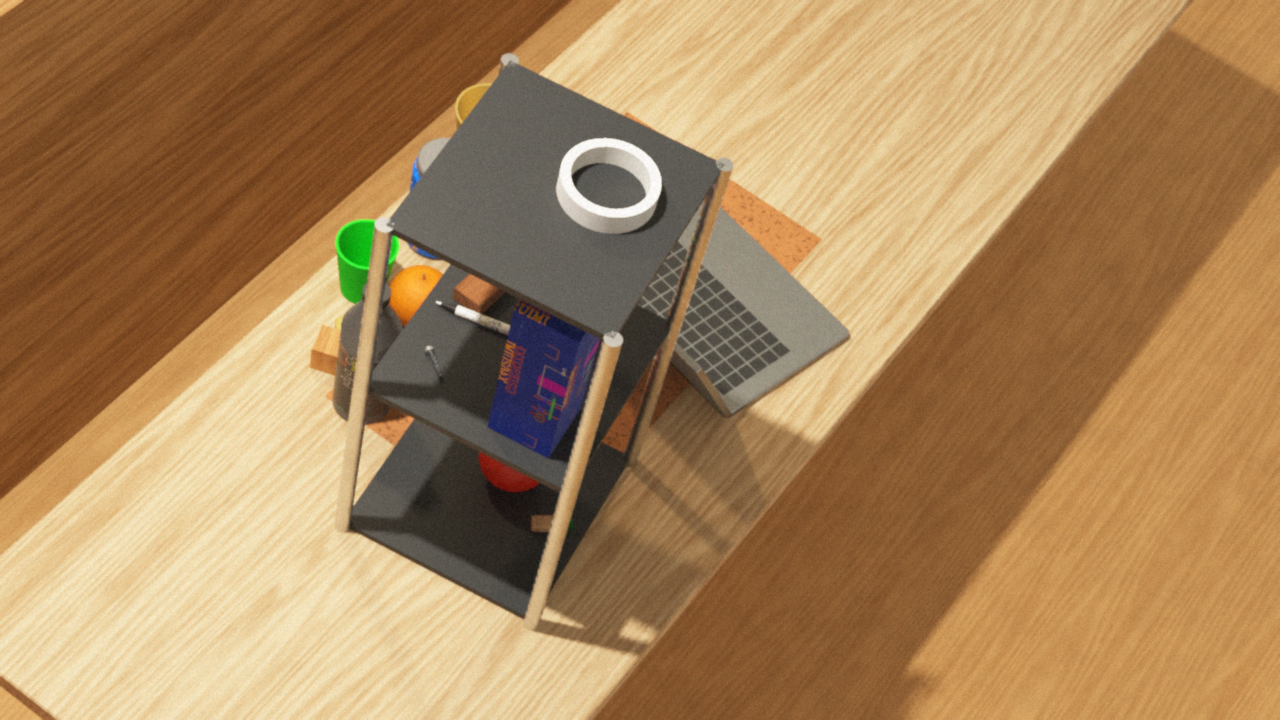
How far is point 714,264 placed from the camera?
2728mm

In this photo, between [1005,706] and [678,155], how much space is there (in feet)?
4.36

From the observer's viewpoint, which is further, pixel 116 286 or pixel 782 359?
pixel 116 286

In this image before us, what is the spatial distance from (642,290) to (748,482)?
1.911 feet

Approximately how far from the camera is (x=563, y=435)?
2233 millimetres

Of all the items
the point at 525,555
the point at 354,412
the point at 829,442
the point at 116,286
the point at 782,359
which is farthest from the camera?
the point at 829,442

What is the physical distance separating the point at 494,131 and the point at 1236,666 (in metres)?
1.68

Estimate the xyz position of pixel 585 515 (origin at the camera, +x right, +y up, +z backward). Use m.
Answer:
(-0.060, -0.172, -2.487)

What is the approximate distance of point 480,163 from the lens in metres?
2.08

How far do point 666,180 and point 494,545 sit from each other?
529 mm

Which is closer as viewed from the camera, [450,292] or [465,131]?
[465,131]

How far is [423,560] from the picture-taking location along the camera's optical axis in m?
2.42

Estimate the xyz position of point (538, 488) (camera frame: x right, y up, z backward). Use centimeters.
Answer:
(-11.3, -14.3, -249.6)

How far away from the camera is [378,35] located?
10.633 ft

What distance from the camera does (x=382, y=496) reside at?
96.60 inches

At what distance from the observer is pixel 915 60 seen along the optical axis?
3.02 meters

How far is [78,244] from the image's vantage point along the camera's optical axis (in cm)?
283.5

